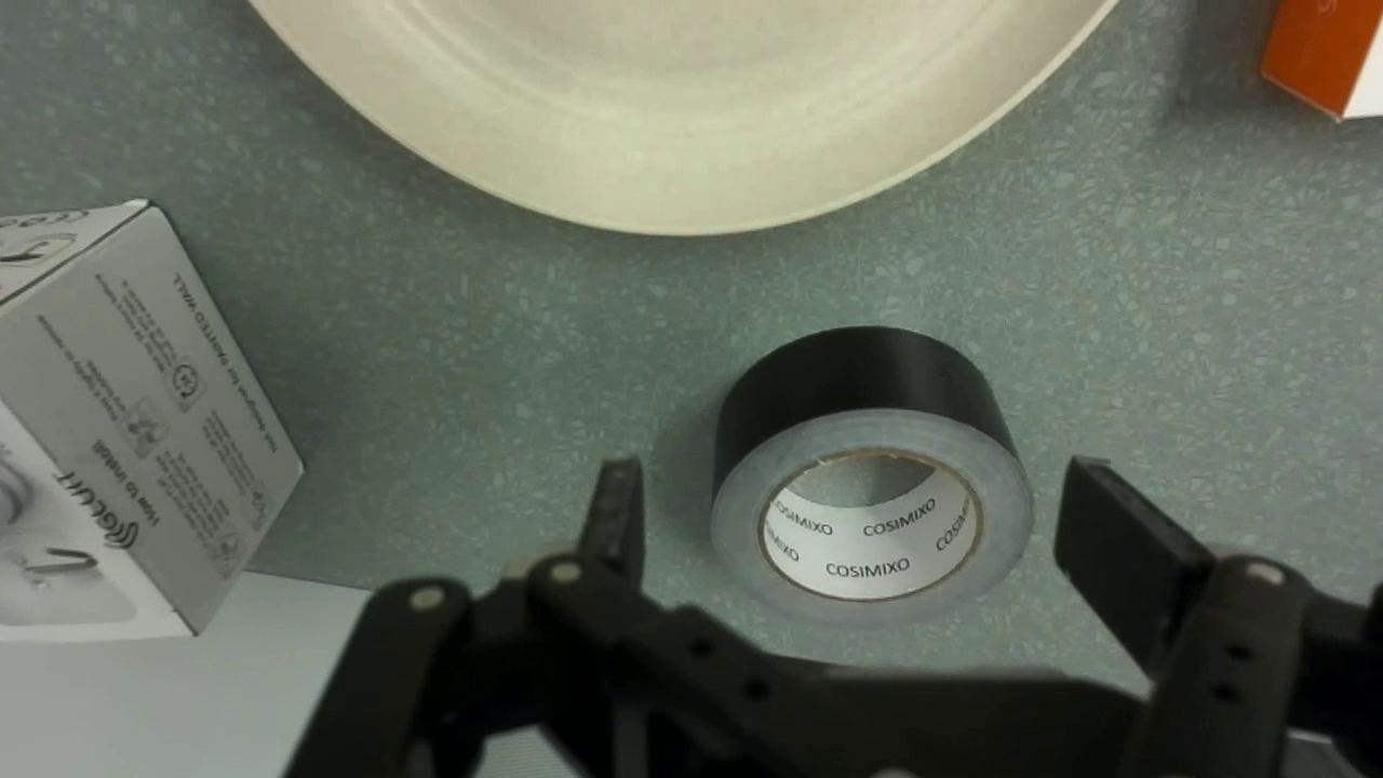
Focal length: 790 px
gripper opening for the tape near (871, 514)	10.8 centimeters
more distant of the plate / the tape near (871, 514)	the tape
